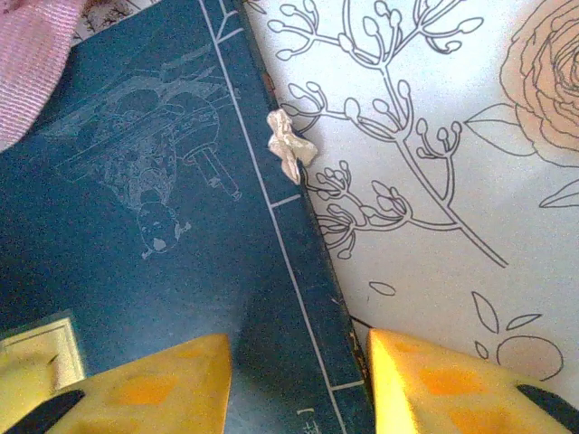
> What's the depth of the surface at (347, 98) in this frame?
9.4 cm.
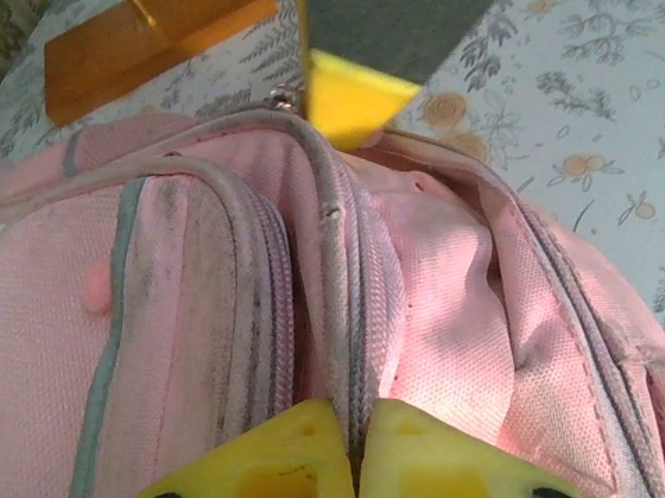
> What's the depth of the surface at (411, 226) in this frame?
12.8 cm.
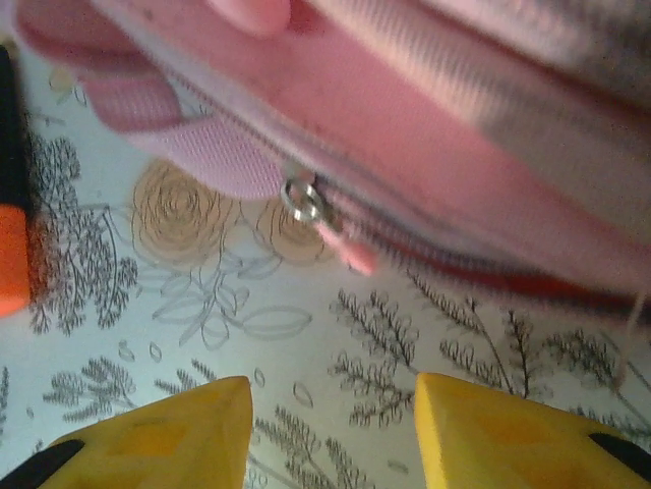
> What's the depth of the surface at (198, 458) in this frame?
6.0 cm.
